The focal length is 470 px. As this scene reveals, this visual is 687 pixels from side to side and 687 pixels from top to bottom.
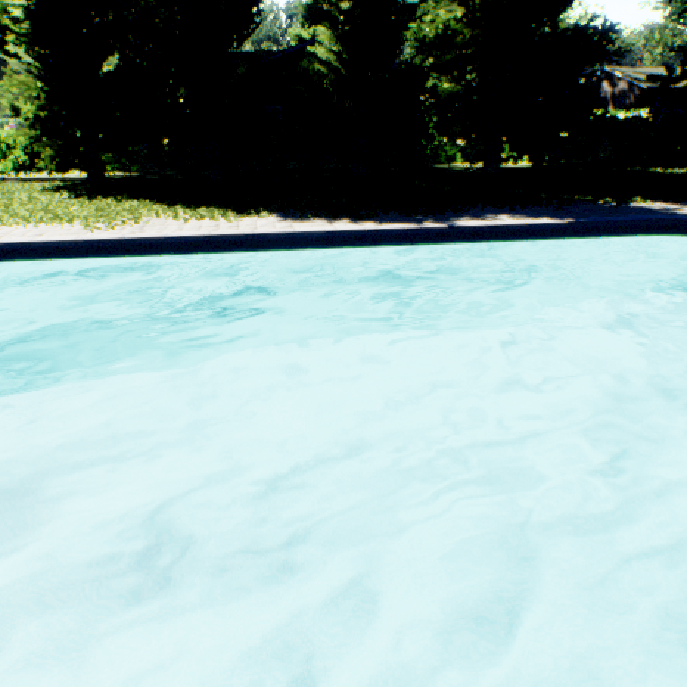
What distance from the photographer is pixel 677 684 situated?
180 inches

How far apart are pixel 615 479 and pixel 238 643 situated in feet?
16.5

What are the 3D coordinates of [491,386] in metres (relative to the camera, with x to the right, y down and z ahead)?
(2.54, 0.72, 8.67)

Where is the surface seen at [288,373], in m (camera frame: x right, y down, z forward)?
(-1.10, 0.56, 9.18)

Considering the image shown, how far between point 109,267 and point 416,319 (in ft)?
21.2

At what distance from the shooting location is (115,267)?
8734 mm

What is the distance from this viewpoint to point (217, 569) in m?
5.43

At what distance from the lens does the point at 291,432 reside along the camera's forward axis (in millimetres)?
7577

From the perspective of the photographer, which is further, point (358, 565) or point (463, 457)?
point (463, 457)

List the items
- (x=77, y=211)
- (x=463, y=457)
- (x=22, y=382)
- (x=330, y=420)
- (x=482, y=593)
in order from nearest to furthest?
(x=482, y=593)
(x=463, y=457)
(x=330, y=420)
(x=22, y=382)
(x=77, y=211)

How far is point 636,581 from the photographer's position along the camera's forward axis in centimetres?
541

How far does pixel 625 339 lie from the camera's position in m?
10.1

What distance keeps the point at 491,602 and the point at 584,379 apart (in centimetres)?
497

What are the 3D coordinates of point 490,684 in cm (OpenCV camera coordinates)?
(122, 290, 451)

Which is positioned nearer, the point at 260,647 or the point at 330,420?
the point at 260,647

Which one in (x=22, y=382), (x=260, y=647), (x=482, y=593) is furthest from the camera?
(x=22, y=382)

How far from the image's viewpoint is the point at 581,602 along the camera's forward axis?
5.20 metres

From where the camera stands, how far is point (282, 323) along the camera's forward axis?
997 cm

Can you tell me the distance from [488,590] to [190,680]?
3.02 m

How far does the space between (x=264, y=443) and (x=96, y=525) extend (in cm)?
250

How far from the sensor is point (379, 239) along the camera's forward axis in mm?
9579

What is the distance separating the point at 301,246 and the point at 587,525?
636 centimetres

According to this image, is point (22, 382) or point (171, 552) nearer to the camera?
point (171, 552)
